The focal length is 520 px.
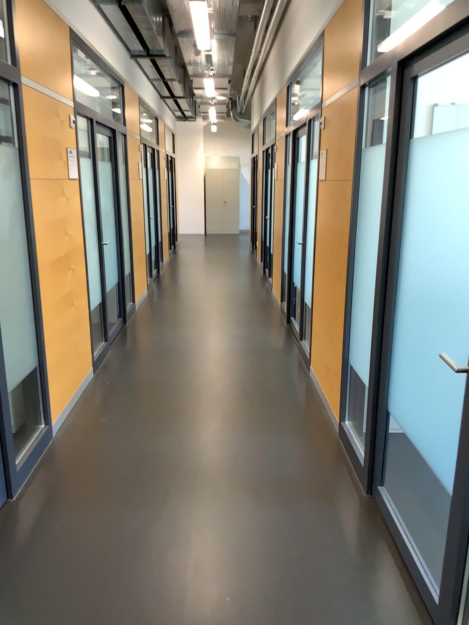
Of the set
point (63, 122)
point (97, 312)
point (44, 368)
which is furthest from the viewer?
point (97, 312)

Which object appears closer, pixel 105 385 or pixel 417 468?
pixel 417 468

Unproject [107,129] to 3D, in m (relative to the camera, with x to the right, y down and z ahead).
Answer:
(-1.19, -1.67, 4.91)

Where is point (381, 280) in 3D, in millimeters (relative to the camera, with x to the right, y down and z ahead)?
(678, -114, 2383)

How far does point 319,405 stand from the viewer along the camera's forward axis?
3682mm

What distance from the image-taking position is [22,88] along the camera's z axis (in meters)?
2.80

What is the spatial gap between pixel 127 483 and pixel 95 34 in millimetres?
3655

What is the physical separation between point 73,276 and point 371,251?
6.72ft

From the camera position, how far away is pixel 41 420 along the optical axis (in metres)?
2.99

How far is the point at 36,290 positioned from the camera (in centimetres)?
290

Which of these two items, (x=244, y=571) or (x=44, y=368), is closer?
(x=244, y=571)

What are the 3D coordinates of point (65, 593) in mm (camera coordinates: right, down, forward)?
(-647, 1111, 2004)

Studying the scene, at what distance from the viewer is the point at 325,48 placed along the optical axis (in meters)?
3.53

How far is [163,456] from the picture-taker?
3002mm

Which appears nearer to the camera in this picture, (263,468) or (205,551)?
(205,551)

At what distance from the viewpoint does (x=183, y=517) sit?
2.46 m

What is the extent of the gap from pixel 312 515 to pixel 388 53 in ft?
6.82

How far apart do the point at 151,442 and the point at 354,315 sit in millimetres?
1439

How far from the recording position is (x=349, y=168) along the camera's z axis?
2.91 metres

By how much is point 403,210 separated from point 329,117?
1323mm

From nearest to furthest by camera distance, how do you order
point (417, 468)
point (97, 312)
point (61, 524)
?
point (61, 524)
point (417, 468)
point (97, 312)

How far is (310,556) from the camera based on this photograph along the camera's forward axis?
86.9 inches

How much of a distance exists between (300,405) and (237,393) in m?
0.49
